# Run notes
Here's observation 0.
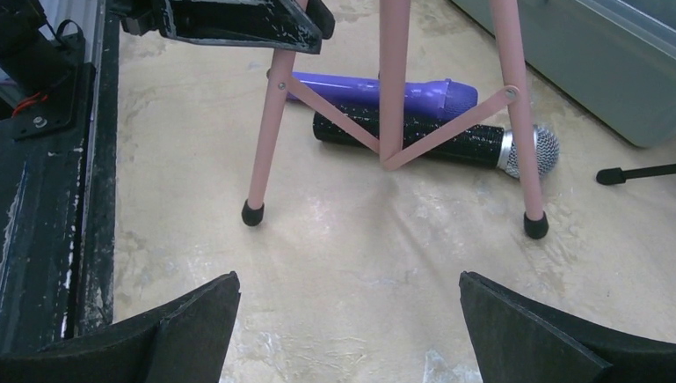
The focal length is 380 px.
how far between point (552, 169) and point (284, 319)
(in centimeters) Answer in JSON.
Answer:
{"value_cm": 28.7}
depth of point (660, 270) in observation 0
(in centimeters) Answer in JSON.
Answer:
{"value_cm": 29.7}
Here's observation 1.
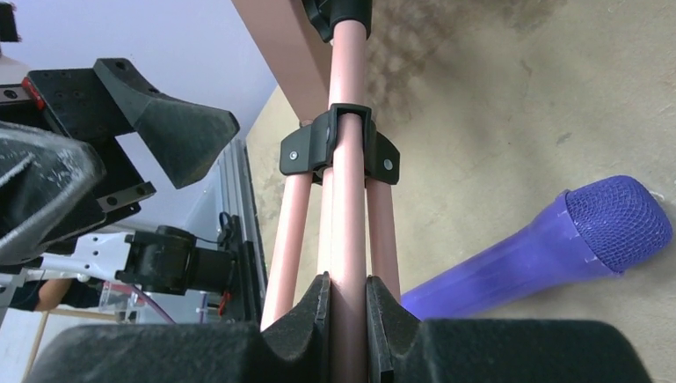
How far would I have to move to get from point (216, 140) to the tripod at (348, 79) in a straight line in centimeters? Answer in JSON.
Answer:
{"value_cm": 9.0}
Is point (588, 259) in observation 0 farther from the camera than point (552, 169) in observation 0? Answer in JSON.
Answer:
{"value": false}
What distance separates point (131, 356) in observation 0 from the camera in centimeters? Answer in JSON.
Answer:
{"value_cm": 7.6}
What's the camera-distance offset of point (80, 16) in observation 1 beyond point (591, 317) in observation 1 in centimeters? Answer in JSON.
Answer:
{"value_cm": 36.6}
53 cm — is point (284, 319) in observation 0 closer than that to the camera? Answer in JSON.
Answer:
{"value": true}
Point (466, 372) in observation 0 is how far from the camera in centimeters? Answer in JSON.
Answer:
{"value_cm": 28.0}
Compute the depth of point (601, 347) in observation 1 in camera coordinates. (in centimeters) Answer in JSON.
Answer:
{"value_cm": 3.1}
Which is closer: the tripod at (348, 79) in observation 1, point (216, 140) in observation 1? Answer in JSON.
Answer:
{"value": "tripod at (348, 79) in observation 1"}
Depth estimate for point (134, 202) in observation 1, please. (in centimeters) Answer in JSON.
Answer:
{"value_cm": 25.6}
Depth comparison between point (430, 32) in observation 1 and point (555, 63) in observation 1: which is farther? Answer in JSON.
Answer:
{"value": "point (430, 32) in observation 1"}
